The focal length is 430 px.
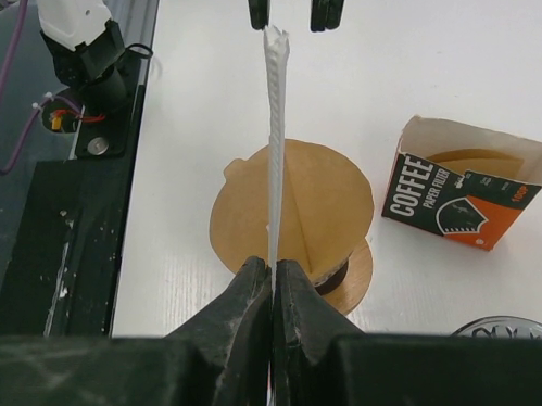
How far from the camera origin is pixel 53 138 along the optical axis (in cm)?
61.8

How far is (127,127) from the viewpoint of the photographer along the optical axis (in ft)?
2.008

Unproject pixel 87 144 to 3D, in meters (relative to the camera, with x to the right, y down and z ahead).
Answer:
(-0.257, -0.081, 0.603)

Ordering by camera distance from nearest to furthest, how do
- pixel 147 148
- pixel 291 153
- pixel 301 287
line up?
pixel 301 287
pixel 291 153
pixel 147 148

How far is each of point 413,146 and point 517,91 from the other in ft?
0.938

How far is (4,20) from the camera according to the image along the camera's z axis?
766 mm

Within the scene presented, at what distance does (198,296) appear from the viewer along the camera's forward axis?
486mm

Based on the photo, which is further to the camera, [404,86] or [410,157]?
[404,86]

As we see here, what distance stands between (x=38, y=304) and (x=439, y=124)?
0.486m

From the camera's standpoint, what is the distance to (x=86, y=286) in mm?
501

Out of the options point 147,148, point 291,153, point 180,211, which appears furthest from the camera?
point 147,148

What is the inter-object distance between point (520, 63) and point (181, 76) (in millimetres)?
517

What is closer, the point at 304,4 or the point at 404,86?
the point at 404,86

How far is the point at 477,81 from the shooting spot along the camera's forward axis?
0.624m

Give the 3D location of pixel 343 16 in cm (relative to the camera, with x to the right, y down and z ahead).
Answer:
(12.2, -31.1, 71.4)

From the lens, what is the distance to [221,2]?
75.4 centimetres

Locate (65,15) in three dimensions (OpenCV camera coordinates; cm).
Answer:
(-22.1, -20.2, 46.5)

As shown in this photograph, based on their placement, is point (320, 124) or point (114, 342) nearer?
point (114, 342)

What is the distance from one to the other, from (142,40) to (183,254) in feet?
1.311

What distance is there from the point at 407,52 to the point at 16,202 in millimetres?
605

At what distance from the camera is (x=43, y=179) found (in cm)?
58.2

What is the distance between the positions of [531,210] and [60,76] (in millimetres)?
617

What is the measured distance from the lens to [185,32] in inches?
28.35
